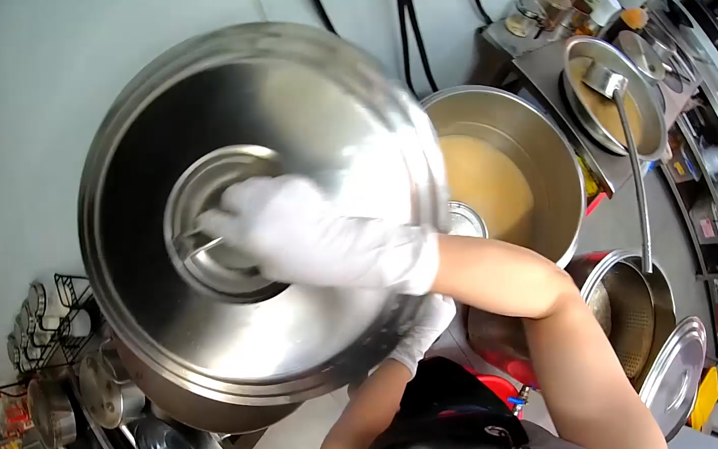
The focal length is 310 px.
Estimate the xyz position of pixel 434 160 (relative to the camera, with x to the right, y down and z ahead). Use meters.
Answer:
(0.082, -0.071, 0.330)

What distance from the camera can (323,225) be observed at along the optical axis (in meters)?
0.24

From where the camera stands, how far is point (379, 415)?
337 mm

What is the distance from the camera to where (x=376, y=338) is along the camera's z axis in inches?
12.34

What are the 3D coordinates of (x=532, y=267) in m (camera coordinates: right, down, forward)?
(0.153, 0.035, 0.245)

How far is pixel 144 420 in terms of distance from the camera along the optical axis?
0.52m

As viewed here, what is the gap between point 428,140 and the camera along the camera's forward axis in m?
0.33

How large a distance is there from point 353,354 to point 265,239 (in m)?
0.17

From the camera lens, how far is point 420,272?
0.793 feet

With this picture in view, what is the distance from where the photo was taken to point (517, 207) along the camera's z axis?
0.75 m

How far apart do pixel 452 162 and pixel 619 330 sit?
743 mm

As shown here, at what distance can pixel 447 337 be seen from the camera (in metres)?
1.32

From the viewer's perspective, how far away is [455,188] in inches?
32.91

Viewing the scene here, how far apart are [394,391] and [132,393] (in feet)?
2.05

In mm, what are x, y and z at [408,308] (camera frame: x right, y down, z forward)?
(54, 90, 326)
